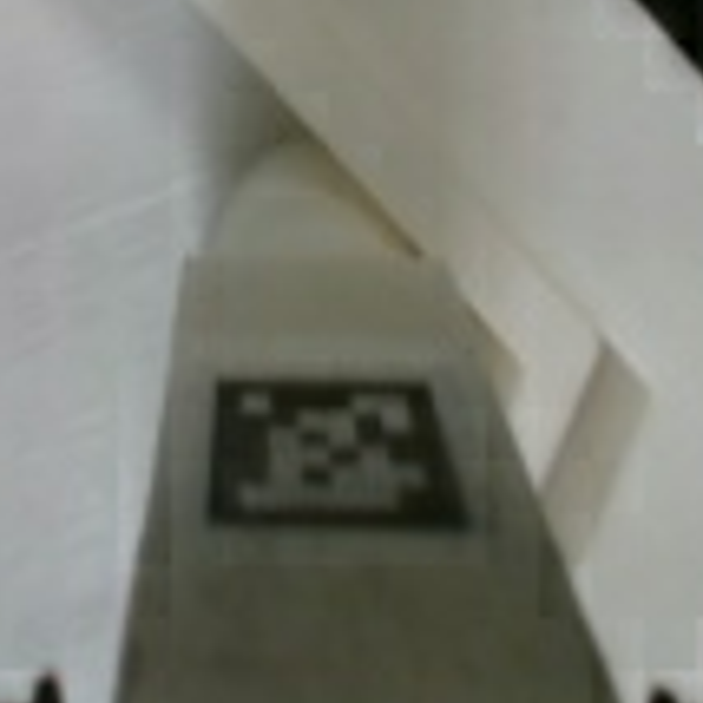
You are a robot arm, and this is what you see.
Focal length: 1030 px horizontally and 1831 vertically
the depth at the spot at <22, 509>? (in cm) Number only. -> 15.4
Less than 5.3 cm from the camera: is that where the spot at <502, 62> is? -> No.
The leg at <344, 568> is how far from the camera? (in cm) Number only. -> 7.4
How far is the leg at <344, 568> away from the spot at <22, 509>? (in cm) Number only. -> 9.3
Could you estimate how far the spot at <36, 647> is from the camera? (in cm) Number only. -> 15.8
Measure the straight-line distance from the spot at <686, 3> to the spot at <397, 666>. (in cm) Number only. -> 9.8
